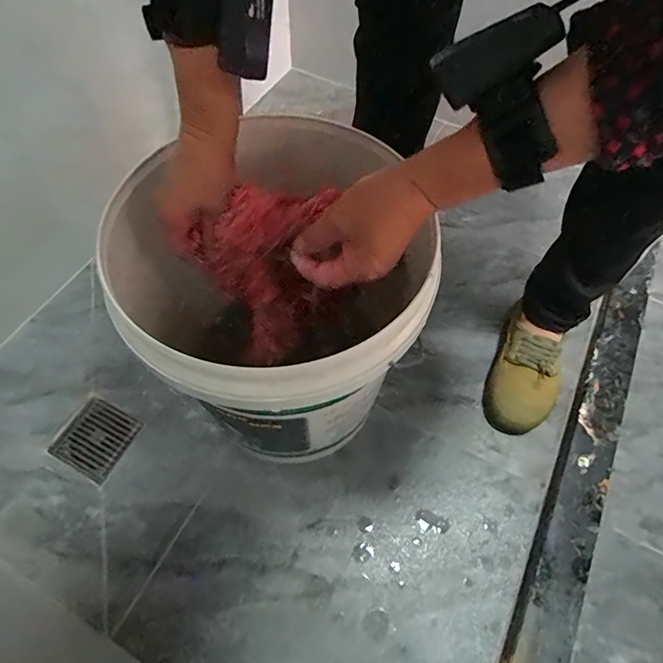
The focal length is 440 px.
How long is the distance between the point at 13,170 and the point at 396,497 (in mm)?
687

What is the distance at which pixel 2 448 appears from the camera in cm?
60.0

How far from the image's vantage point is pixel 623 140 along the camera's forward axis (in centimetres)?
24.1

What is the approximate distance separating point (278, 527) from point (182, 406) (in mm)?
221

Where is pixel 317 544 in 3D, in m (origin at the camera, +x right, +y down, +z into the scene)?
(-0.018, 0.271, 0.556)

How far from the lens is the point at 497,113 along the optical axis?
272mm

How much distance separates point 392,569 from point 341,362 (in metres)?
0.367

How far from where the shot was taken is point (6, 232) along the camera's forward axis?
0.630m

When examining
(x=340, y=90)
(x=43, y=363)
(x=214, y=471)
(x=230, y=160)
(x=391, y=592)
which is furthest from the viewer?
(x=340, y=90)

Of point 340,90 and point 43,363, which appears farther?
point 340,90

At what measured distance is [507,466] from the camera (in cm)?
61.1

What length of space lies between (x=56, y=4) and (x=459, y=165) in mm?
567

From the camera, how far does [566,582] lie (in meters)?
0.519

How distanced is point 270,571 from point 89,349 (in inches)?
16.89

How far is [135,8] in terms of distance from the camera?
0.619 m

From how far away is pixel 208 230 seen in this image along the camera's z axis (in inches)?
15.31

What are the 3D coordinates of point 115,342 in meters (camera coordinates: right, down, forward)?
(-0.339, 0.018, 0.685)

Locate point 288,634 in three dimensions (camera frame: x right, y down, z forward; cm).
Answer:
(-5.0, 35.3, 50.9)

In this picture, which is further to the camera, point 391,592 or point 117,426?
point 117,426

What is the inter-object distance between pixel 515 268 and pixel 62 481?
2.546 ft

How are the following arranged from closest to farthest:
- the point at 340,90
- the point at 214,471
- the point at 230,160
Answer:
the point at 230,160
the point at 214,471
the point at 340,90

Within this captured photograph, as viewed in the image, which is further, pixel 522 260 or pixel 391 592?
pixel 522 260

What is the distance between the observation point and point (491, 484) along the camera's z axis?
59.8 cm
